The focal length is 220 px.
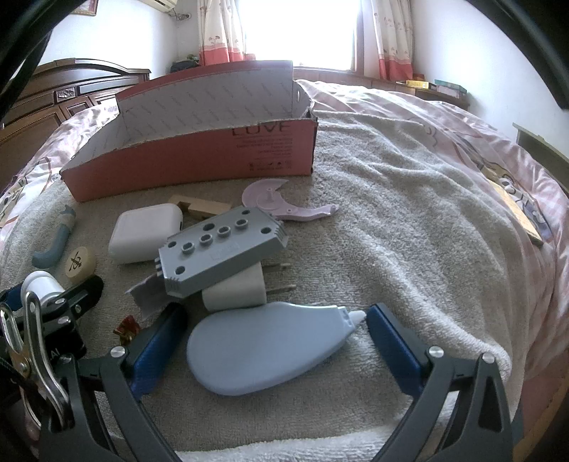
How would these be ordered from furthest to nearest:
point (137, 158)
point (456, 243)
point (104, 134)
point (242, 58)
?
point (242, 58), point (104, 134), point (137, 158), point (456, 243)

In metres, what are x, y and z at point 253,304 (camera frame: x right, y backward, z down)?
(-0.010, -0.095, 0.028)

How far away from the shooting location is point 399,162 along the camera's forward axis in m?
0.197

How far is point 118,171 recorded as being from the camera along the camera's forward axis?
15.5cm

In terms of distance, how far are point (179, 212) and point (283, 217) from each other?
0.233 feet

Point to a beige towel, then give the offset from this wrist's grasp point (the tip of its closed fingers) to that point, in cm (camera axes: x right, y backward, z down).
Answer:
(409, 213), offset (10.7, -2.1, -6.0)

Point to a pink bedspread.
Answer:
[480,124]

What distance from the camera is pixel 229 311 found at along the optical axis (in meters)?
0.093

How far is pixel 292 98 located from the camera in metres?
0.254

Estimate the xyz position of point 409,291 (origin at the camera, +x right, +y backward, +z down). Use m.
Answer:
(0.075, -0.103, 0.027)

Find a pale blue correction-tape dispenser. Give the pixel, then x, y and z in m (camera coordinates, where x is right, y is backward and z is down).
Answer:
[263, 348], at (-0.005, -0.081, 0.043)

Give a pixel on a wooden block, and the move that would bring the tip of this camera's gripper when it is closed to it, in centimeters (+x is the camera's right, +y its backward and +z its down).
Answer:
(199, 208), offset (-5.3, -1.3, -6.0)

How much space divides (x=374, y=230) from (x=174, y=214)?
0.443 ft

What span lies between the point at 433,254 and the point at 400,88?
8.729ft

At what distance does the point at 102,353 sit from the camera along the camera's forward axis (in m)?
0.084

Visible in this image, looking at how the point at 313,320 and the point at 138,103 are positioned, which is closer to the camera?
the point at 313,320

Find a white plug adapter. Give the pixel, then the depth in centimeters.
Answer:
(238, 291), 9.0 centimeters

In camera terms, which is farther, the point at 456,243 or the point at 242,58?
the point at 242,58

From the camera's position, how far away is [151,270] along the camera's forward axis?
121mm

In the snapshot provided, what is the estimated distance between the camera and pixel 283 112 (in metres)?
0.275

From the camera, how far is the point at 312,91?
0.415 m

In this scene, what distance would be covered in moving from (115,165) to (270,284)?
0.570ft
